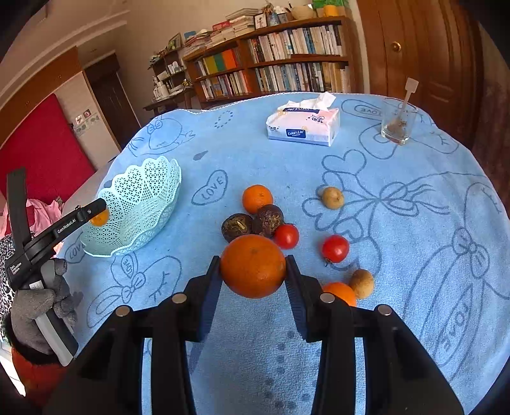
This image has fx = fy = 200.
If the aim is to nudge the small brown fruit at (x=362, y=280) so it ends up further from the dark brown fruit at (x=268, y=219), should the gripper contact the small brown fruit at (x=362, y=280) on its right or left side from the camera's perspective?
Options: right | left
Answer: left
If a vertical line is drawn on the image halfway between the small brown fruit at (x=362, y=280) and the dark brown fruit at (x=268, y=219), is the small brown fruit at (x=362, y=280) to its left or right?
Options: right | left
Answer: right
